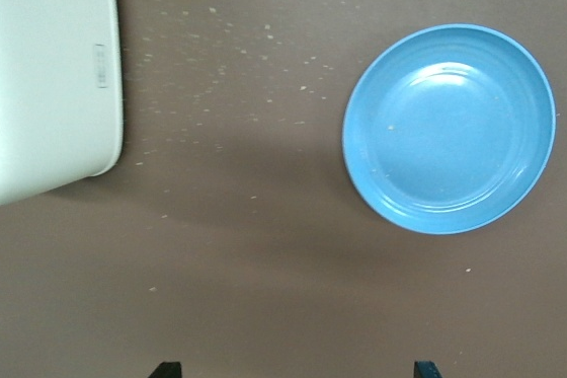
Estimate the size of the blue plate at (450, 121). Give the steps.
True span ≈ 19.6 cm
Edge pixels: (343, 129), (554, 129)
Span in pixels = 554 - 343 = 211 px
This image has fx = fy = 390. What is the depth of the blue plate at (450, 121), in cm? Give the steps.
Depth = focal length * true span / span in pixels = 390 * 19.6 / 211 = 36.2 cm
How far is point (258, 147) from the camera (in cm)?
41.4
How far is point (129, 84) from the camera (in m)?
0.400
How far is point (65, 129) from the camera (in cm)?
32.1
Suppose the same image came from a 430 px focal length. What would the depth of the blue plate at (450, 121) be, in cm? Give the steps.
Depth = focal length * true span / span in pixels = 430 * 19.6 / 211 = 39.9 cm
